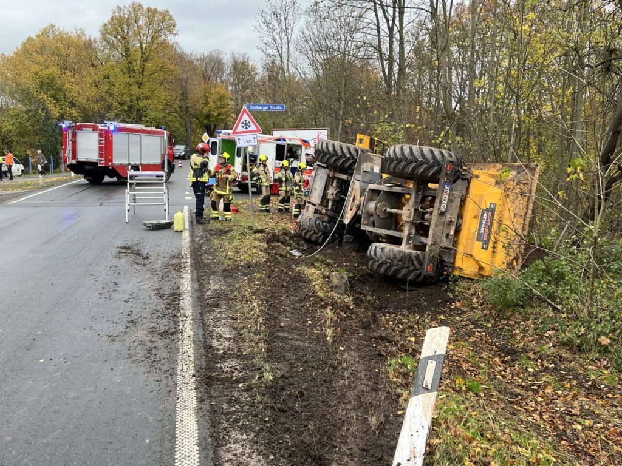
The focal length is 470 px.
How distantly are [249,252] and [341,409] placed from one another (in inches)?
192

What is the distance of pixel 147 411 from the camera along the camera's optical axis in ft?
11.0

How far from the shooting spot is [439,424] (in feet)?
10.5

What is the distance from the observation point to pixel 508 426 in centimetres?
330

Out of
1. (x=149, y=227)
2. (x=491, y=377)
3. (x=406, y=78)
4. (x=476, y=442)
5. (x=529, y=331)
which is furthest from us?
(x=406, y=78)

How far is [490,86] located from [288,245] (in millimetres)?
5313

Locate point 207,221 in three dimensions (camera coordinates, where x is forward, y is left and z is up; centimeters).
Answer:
(1123, 248, 28)

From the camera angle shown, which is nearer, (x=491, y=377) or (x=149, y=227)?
(x=491, y=377)

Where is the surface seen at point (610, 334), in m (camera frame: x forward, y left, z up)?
(4.57, -2.92, -0.99)

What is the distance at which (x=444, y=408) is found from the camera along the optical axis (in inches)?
132

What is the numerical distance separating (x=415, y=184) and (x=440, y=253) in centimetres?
103

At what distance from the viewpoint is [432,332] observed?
278cm

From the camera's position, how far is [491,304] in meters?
5.85

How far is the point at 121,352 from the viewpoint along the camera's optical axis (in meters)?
4.24

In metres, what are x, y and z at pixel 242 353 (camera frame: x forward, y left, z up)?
(4.21, 0.62, -1.08)

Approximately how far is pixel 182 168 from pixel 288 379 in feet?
108

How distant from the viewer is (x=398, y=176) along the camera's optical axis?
6.66 metres

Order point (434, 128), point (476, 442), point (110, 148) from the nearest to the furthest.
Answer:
point (476, 442) → point (434, 128) → point (110, 148)

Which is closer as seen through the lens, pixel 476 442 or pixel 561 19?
pixel 476 442

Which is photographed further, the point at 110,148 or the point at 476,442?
the point at 110,148

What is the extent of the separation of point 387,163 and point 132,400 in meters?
4.53

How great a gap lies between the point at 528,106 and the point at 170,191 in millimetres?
13410

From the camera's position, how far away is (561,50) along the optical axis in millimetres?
8422
